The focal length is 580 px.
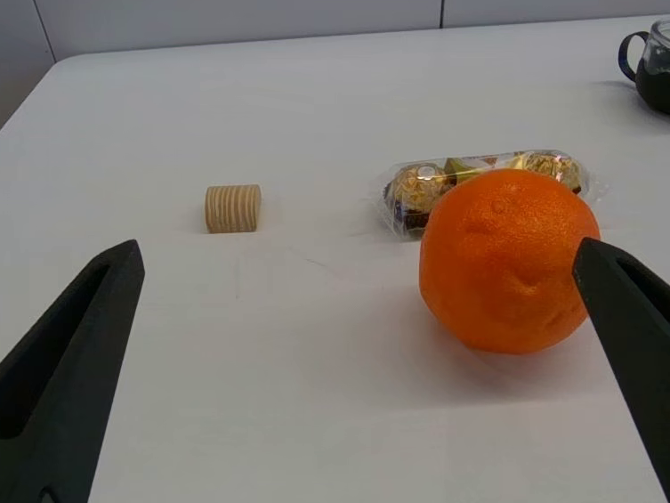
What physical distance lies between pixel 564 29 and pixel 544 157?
1.046ft

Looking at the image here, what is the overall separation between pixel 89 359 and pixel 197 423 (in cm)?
16.1

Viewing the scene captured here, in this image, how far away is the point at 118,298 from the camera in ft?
0.34

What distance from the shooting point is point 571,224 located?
8.66 inches

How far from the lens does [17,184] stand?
0.40 m

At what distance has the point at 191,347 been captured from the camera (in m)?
0.27

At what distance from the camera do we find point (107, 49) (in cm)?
59.2

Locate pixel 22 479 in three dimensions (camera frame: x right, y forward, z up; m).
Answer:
(-0.038, 0.067, -0.027)

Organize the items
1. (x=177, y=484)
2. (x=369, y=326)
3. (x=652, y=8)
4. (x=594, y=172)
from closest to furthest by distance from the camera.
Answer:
(x=177, y=484)
(x=369, y=326)
(x=594, y=172)
(x=652, y=8)

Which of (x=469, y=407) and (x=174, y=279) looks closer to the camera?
(x=469, y=407)

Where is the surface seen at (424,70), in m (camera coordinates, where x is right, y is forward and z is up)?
(0.079, 0.517, 0.159)

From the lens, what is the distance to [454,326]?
24.1 centimetres

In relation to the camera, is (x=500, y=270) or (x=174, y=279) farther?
(x=174, y=279)

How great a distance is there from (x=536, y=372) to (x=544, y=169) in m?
0.12

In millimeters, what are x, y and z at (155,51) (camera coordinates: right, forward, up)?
(-184, 591, 204)

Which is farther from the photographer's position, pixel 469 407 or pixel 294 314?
pixel 294 314

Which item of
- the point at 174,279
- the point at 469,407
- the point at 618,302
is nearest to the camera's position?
the point at 618,302

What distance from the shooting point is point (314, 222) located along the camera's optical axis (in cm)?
34.8

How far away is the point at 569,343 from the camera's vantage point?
10.41 inches

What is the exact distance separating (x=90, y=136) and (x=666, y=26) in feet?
1.47

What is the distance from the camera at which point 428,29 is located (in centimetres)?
59.9

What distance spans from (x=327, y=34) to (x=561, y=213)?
440 millimetres

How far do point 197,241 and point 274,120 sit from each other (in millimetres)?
157
